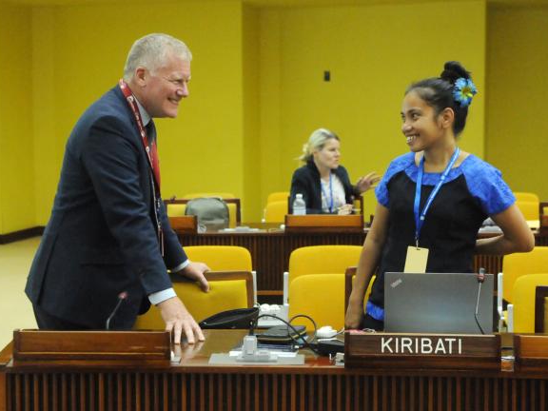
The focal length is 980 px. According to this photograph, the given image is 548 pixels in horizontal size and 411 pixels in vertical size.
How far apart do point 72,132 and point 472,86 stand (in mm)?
1265

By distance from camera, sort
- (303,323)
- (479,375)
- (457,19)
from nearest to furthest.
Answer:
(479,375) < (303,323) < (457,19)

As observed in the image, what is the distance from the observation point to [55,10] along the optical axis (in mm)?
12505

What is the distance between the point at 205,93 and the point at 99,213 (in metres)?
9.44

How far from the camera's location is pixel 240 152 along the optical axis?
39.5 ft

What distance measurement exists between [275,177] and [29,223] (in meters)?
3.26

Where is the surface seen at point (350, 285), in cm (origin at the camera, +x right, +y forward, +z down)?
(31, 392, 32)

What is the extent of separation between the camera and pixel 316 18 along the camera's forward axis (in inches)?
491

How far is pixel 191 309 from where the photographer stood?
12.5 ft

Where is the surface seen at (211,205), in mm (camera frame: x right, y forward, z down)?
(-466, 7289, -4)

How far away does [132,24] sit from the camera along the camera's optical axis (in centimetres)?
1223

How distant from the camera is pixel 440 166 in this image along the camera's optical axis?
3102 mm

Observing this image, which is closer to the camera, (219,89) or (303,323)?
(303,323)

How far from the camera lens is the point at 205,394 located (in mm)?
2588

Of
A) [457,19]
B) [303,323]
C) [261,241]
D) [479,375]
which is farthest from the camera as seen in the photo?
[457,19]

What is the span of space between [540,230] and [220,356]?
4260 millimetres

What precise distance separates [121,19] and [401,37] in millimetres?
3514

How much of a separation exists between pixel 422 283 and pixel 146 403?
2.68 feet

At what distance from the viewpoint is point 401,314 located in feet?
8.96

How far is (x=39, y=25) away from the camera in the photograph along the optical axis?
1254cm

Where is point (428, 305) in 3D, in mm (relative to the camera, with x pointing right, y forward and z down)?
(429, 2705, 278)

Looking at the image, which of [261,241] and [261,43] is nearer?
[261,241]
